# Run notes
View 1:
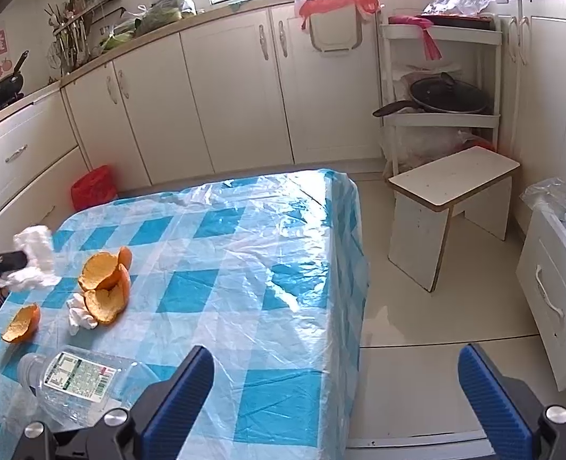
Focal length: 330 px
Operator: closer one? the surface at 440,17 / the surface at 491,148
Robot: Looks like the surface at 440,17.
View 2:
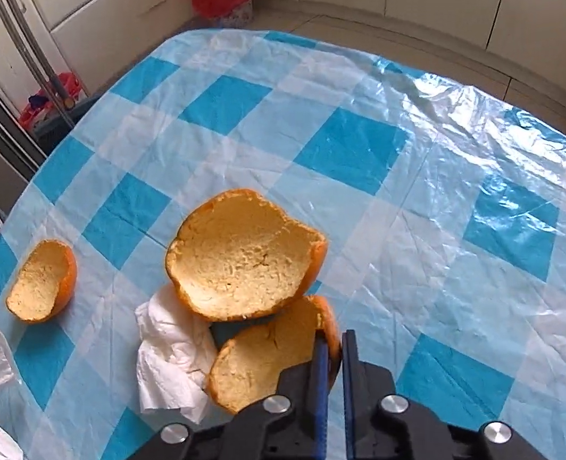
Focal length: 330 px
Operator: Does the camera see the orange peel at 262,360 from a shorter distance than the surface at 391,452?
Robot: No.
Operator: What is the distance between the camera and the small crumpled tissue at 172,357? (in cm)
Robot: About 13.3 cm.
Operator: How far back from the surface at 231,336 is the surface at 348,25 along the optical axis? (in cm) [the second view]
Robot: That's about 91.7 cm.
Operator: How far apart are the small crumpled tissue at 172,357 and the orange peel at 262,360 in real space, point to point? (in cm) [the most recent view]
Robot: Estimated: 4.2 cm.
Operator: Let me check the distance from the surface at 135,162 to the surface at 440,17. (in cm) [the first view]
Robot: Around 141.4 cm.
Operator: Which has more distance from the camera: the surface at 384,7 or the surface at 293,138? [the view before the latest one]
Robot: The surface at 293,138 is the farther one.
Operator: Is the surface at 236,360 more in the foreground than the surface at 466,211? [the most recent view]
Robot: Yes.
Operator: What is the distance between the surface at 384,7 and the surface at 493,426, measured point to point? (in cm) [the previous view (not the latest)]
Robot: Close to 101.4 cm.
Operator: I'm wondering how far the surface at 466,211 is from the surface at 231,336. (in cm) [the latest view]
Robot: Somewhere around 14.0 cm.
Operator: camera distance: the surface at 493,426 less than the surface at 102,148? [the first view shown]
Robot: Yes.
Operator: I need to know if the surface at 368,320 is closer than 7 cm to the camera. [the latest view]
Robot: No.
